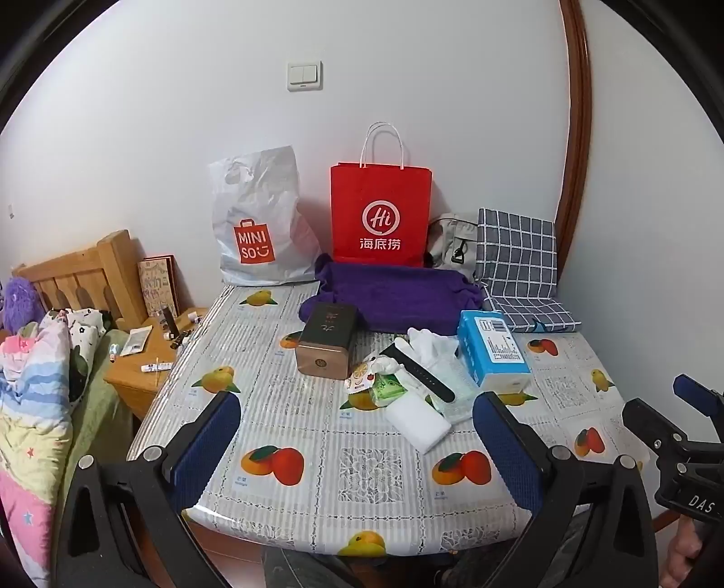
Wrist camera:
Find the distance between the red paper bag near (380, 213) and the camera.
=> The camera is 608 mm from the red paper bag near (380, 213).
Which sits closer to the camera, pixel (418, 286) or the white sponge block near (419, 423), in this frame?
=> The white sponge block near (419, 423), I think.
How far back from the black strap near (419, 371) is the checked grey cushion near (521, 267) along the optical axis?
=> 217 mm behind.
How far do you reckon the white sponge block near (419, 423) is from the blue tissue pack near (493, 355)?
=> It comes to 168 mm.
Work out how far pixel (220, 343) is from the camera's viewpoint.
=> The depth is 486 mm.
